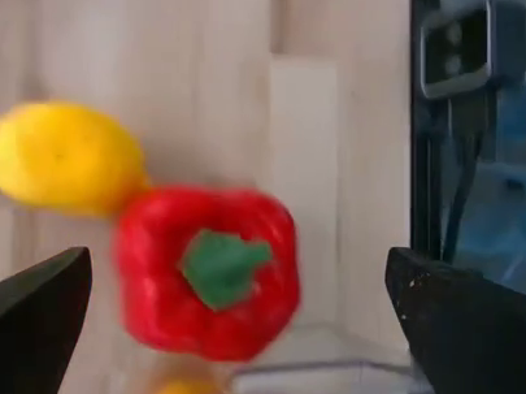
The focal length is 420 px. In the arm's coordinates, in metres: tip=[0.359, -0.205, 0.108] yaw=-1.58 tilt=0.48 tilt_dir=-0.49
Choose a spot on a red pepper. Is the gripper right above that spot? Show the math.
Red pepper: pixel (205, 268)
Going straight down, the gripper lands at: (205, 257)
Gap right in the picture ≈ 0.000 m
Gap up in the picture ≈ -0.004 m
Picture right, in the arm's axes = (cos(yaw), sin(yaw)) = (cos(-1.58), sin(-1.58)) = (-0.009, -1.000)
Picture up, in the arm's axes = (-sin(yaw), cos(yaw)) = (1.000, -0.009)
Move = gap right × picture right + gap up × picture up = 0.000 × (-0.009, -1.000) + (-0.004) × (1.000, -0.009) = (-0.004, 0.000) m
Goal = tip + move = (0.359, -0.205) + (-0.004, 0.000) = (0.355, -0.205) m
Length of the move = √((-0.004)² + 0.000²) = 0.004 m
Lined up (within 0.02 m)? 0.004 < 0.02, so yes
